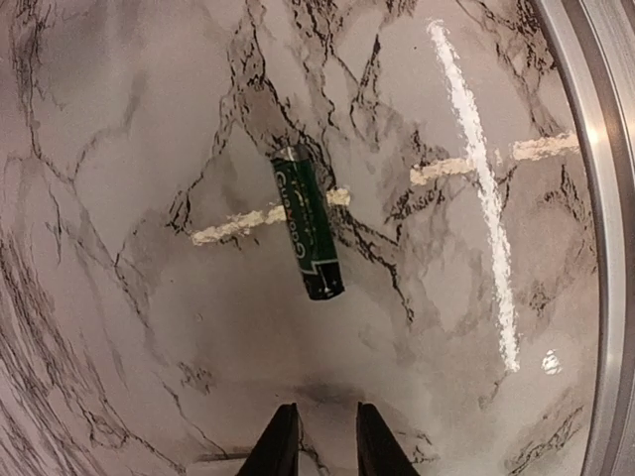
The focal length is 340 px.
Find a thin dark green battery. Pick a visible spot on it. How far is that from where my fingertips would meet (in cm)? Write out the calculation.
Where the fingertips would meet: pixel (327, 419), depth: about 9.3 cm
Thin dark green battery: pixel (301, 195), depth: about 8.6 cm
Forward = object depth - fingertip depth = 8.6 - 9.3 = -0.7 cm
Right of the fingertips: about -0.7 cm
Down from the fingertips: about -6.6 cm
Distance = sqrt(forward^2 + right^2 + down^2) = sqrt((-0.7)^2 + (-0.7)^2 + (-6.6)^2) = 6.7 cm
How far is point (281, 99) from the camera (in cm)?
9.1
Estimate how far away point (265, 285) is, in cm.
10.2
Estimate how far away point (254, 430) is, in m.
0.114
